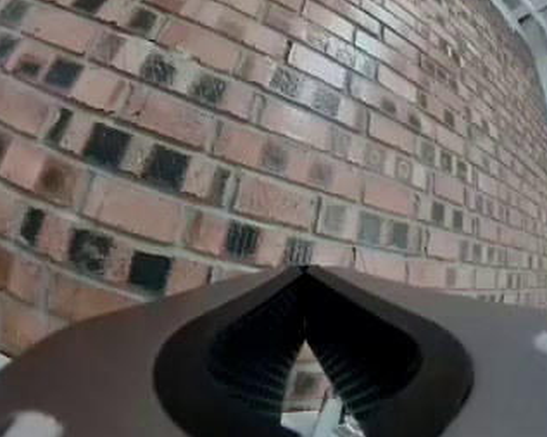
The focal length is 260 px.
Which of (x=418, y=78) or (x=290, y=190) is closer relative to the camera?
(x=290, y=190)

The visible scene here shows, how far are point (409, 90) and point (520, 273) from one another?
682mm

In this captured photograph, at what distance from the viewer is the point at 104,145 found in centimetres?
28.0

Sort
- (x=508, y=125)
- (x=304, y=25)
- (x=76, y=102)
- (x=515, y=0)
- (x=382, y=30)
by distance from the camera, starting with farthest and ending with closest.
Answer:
(x=515, y=0)
(x=508, y=125)
(x=382, y=30)
(x=304, y=25)
(x=76, y=102)

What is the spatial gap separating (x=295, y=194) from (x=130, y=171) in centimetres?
21.8

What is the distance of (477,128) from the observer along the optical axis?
1.824ft

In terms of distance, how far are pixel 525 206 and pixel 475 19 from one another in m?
0.75

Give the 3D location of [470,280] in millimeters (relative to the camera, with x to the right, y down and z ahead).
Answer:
(438, 166, 515)

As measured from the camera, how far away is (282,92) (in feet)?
1.18

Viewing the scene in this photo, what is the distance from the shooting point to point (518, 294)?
0.62 meters

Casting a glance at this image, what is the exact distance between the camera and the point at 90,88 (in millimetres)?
268

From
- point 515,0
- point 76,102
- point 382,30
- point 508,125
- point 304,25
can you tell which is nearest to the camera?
point 76,102

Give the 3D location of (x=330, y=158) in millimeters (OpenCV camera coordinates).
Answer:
(88, -92, 388)

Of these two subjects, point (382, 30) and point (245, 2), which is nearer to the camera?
point (245, 2)

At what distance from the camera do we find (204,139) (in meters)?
0.32

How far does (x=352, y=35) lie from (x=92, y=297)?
0.59 metres

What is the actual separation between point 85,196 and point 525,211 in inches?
43.92

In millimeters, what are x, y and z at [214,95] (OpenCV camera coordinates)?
(-83, -163, 324)

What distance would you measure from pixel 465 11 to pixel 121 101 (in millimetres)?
1154

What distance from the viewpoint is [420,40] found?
0.49m

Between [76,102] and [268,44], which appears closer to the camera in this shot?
[76,102]

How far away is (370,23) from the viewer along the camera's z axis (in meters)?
0.43

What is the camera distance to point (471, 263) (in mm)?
519
